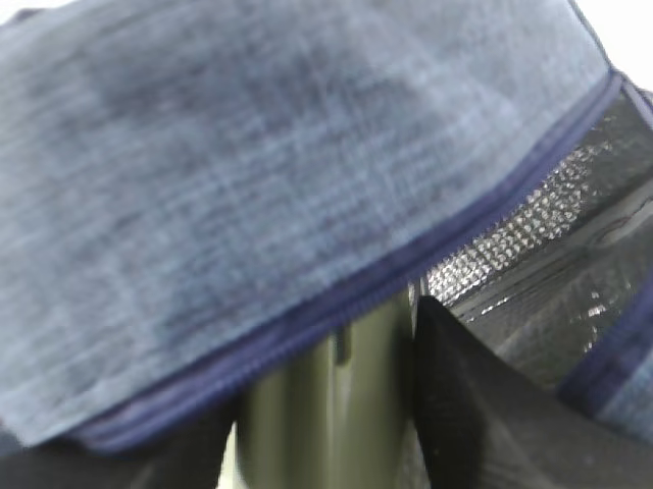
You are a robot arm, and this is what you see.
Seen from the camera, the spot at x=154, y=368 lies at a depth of 70 millimetres.
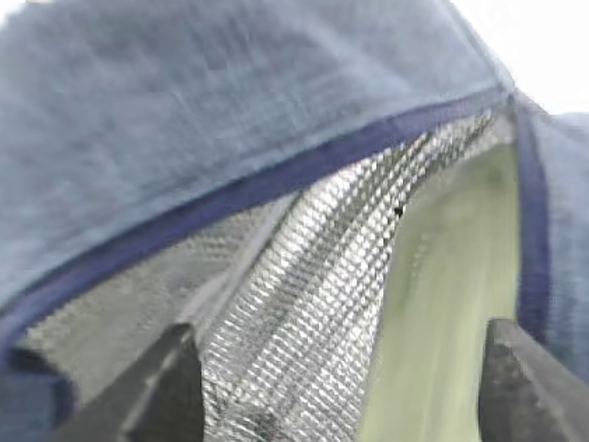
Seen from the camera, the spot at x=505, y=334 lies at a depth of 107 millimetres.
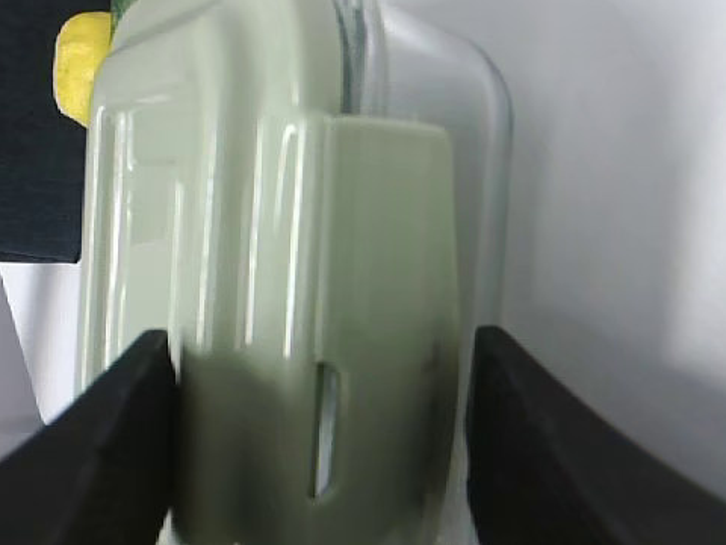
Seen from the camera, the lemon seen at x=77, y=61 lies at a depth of 266 millimetres.
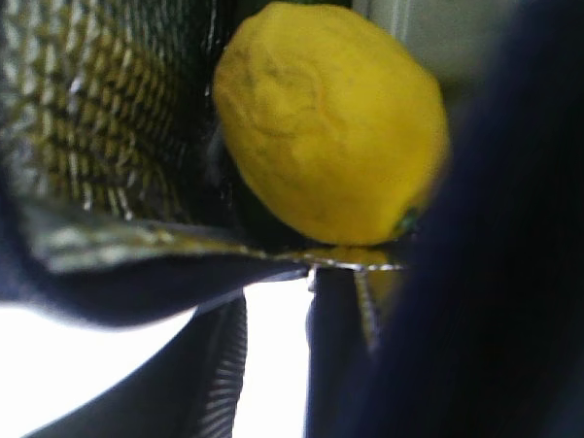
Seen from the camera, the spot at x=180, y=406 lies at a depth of 67 millimetres.
